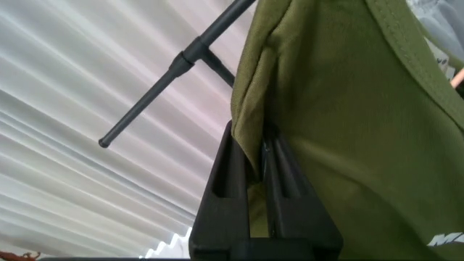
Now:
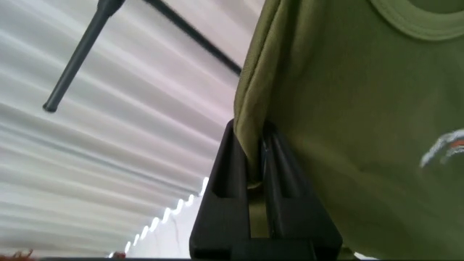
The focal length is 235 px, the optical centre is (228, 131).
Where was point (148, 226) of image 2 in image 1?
[155, 249]
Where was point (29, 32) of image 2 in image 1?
[89, 60]
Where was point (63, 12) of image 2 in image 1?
[121, 46]
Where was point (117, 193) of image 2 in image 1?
[132, 212]
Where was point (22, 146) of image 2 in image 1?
[57, 155]
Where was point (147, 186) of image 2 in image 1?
[162, 210]
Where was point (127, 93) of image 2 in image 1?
[162, 121]
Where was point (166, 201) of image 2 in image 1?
[177, 227]
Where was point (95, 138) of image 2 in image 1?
[124, 158]
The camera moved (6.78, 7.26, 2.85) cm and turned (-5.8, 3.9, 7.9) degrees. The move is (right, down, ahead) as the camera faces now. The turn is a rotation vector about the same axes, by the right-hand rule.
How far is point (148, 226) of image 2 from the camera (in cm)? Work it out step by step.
Same point in image 1: (155, 249)
Lens distortion: small
Without the rotation = (155, 249) rotated by (5.8, -3.9, -7.9) degrees = (156, 232)
Parallax in x = 156 − 148 = 8 px, too small to triangulate
Depth ≈ 217.5 cm
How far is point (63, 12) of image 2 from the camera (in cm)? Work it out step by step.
Same point in image 1: (121, 46)
Lens distortion: small
Without the rotation = (121, 46) rotated by (5.8, -3.9, -7.9) degrees = (83, 33)
Parallax in y = 33 − 12 = 21 px
Pixels from centre = 33 − 131 = -98 px
Depth = (focal length × move down − pixels from centre × move ahead) ÷ parallax = (235 × 7.26 − (-98) × 2.85) ÷ 21 = (1706.1 − (-279.3)) ÷ 21 = 1985.4 ÷ 21 = 94.5 cm
